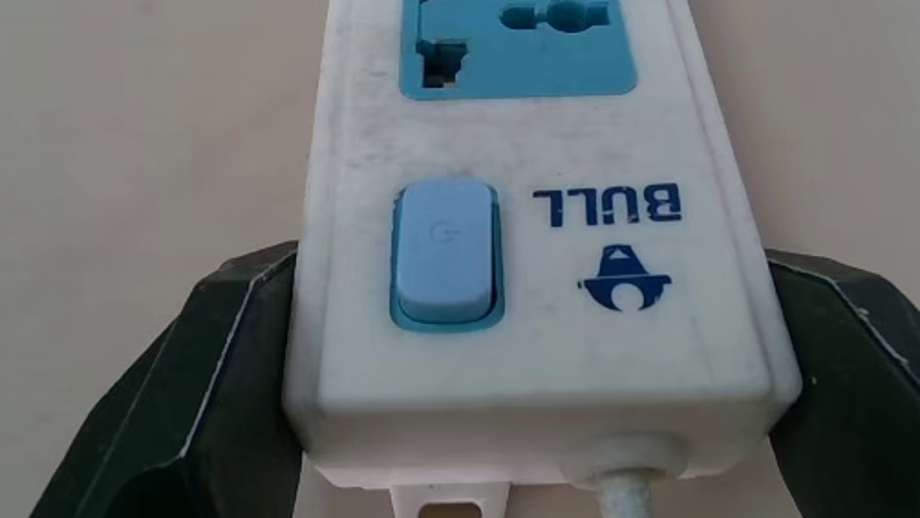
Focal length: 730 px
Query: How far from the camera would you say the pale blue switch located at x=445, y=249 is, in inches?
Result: I'd say 3.1 inches.
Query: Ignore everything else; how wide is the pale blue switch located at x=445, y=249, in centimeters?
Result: About 1.2 centimeters, judging by the image.
